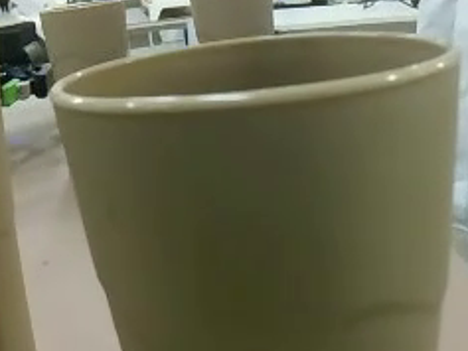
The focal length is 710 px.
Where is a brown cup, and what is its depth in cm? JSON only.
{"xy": [232, 12], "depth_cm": 67.4}
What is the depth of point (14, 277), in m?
0.230
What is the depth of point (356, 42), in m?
0.179
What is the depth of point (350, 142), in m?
0.120
